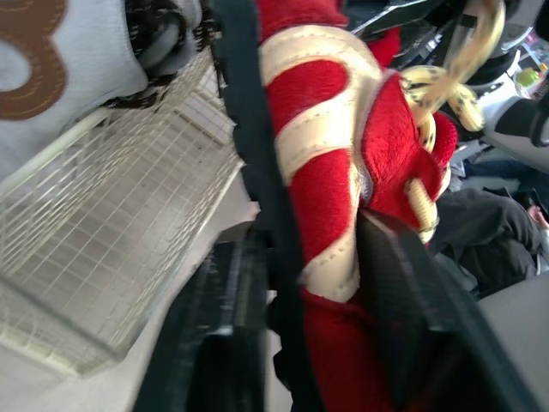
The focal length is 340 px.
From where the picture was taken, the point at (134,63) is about 12.9 centimetres away.
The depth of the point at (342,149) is 8.3 centimetres.
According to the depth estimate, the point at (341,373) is 7.3 centimetres from the camera.
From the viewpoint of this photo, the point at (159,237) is 27.3 centimetres away.
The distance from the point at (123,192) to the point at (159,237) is 4.6 centimetres.
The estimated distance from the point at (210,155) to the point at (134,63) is 21.2 centimetres.
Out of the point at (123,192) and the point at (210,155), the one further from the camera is the point at (210,155).
